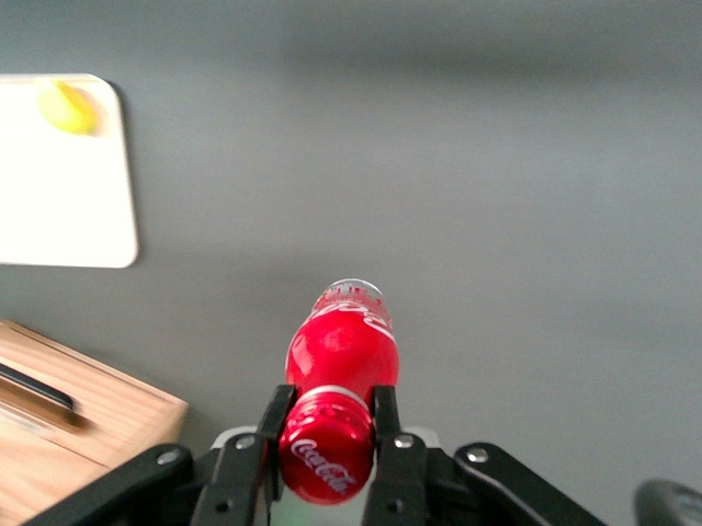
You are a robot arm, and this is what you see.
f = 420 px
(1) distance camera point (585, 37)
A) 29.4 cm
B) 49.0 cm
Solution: B)
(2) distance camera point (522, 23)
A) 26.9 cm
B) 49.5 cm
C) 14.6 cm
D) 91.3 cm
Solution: B)
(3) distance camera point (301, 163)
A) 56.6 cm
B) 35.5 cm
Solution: A)
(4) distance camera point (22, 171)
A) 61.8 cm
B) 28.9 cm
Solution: A)
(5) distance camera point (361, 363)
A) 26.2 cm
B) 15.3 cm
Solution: B)
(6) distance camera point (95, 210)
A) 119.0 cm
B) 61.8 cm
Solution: B)
